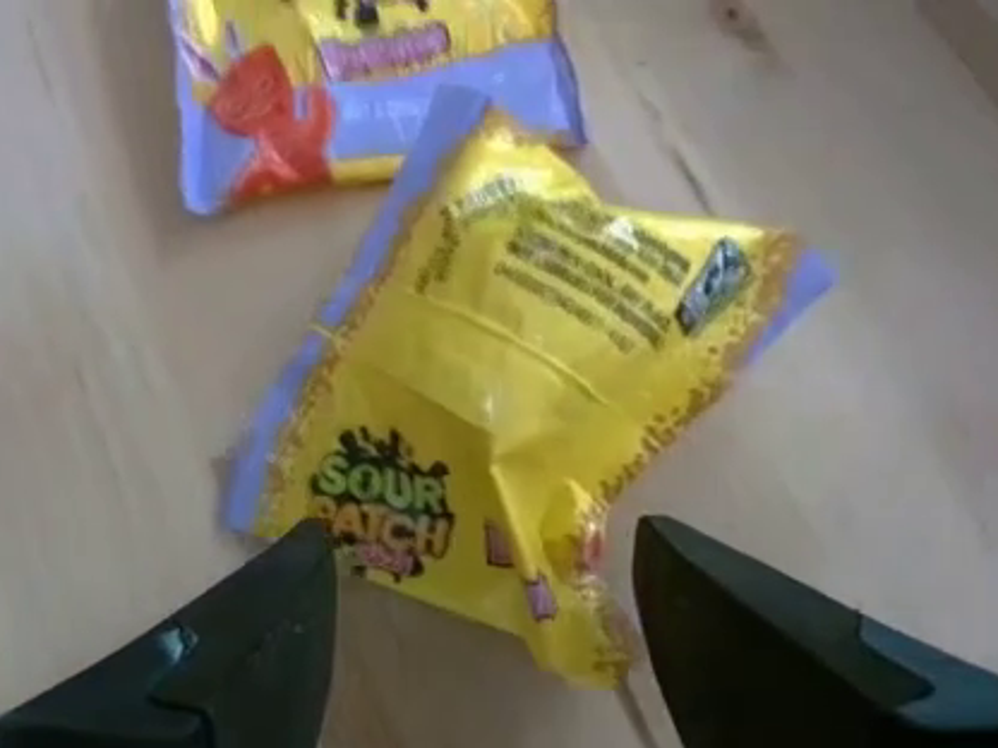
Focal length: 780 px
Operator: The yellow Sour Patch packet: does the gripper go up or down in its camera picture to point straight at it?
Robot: Up.
